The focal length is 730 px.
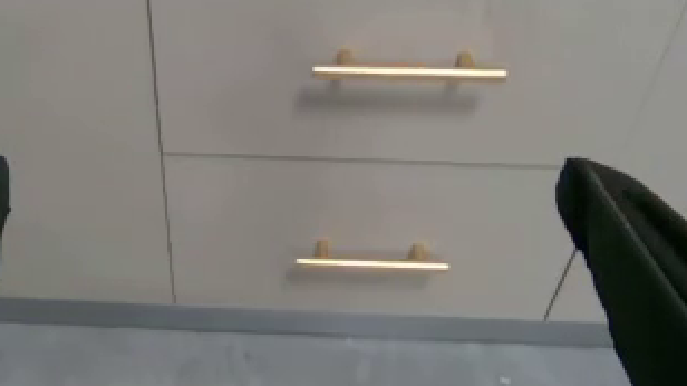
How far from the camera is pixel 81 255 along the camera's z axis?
2.390 feet

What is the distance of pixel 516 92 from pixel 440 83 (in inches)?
2.49

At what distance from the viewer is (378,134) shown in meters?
0.641

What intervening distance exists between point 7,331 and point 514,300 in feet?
1.949

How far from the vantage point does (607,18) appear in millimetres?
585

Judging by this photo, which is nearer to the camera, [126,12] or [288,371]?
[126,12]

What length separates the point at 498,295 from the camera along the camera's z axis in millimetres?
788

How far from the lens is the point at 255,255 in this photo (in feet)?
2.402

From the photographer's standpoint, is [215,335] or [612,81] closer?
[612,81]

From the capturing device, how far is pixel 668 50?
0.608 meters

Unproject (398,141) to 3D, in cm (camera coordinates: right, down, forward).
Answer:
(4.6, -4.4, 64.8)

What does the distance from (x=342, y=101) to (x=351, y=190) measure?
0.099 meters

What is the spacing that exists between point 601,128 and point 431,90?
5.99 inches

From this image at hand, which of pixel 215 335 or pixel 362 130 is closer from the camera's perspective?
pixel 362 130

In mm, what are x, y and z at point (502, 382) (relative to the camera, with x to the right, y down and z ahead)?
(181, 220, 881)

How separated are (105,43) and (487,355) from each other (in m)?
0.584

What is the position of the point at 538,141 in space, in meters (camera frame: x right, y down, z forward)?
(0.165, -0.044, 0.659)

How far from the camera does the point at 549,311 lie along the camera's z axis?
80.9 cm

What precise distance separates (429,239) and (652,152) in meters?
0.206

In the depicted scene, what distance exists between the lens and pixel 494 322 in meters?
0.896

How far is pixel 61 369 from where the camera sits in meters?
0.824
